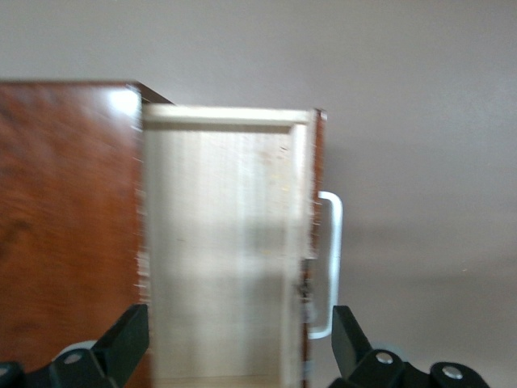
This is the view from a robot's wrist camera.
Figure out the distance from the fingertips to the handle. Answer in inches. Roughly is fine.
9 inches
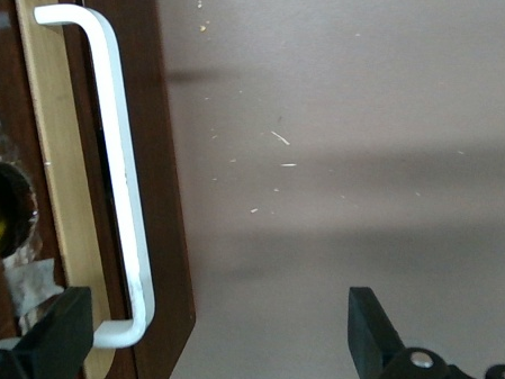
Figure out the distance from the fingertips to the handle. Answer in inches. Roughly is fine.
3 inches
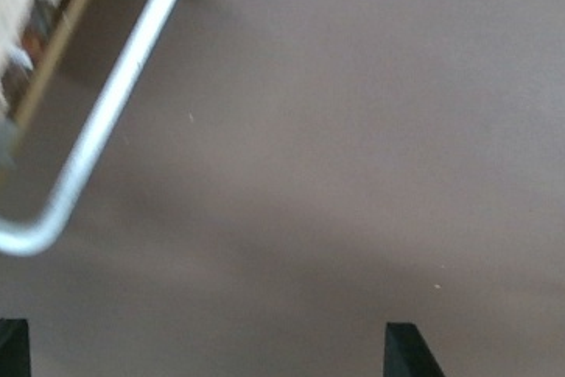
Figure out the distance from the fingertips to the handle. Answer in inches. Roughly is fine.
5 inches
